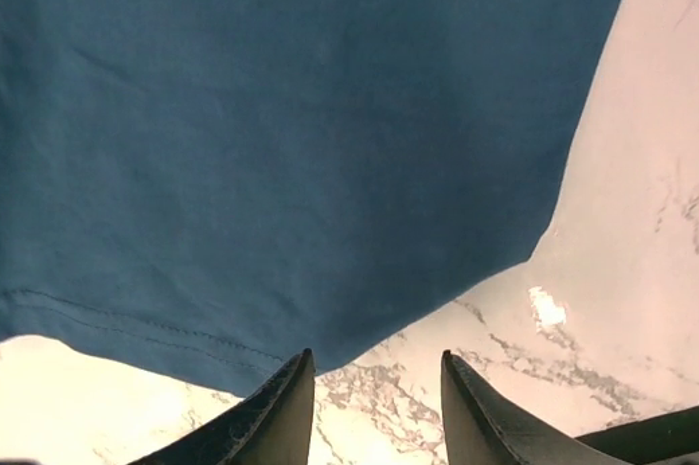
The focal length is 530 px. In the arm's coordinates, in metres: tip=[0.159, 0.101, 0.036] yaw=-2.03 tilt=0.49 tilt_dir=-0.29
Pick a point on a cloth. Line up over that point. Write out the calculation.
Cloth: pixel (226, 170)
Spot straight below the gripper: (384, 323)
Offset right in the image ≈ -0.047 m
Offset up in the image ≈ 0.050 m
Image right, in the arm's axes = (cos(yaw), sin(yaw)) = (cos(-2.03), sin(-2.03)) = (-0.443, -0.896)
Image up, in the arm's axes = (-sin(yaw), cos(yaw)) = (0.896, -0.443)
Move = offset right × image right + offset up × image up = -0.047 × (-0.443, -0.896) + 0.050 × (0.896, -0.443) = (0.066, 0.020) m
New position = tip + move = (0.159, 0.101) + (0.066, 0.020) = (0.225, 0.121) m
Length of the move = √(0.066² + 0.020²) = 0.069 m
Lined up before the move (within 0.02 m)? 0.069 ≥ 0.02, so no
